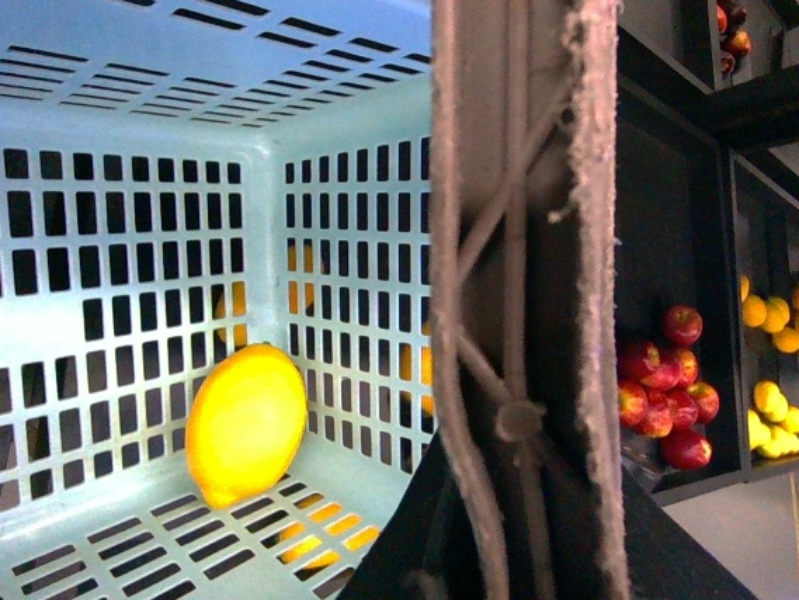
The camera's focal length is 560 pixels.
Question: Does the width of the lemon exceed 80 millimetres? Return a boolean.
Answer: False

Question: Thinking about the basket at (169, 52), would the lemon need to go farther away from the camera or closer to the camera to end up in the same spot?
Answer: Closer.

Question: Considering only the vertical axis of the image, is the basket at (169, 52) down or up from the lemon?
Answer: Up.

